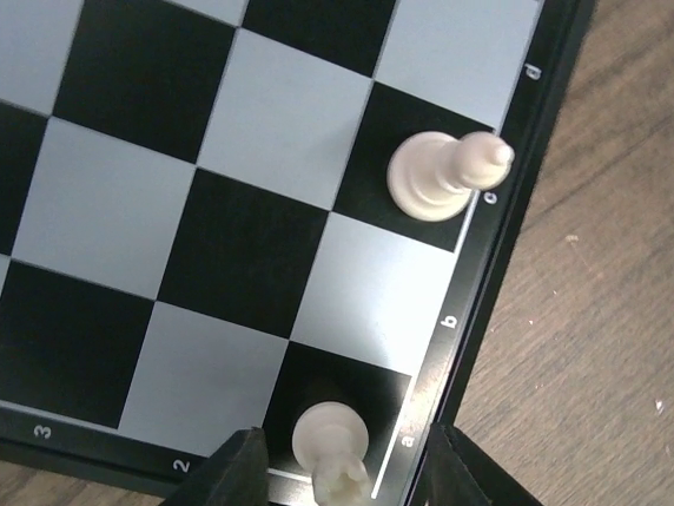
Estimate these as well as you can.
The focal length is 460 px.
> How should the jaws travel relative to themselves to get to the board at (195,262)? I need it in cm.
3.5 centimetres left; 3.3 centimetres up; 2.5 centimetres forward
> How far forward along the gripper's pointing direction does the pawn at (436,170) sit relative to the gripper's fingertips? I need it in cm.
2.0 centimetres
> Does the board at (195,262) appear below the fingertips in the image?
no
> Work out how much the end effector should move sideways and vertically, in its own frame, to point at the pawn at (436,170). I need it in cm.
1.7 centimetres right; 5.4 centimetres up
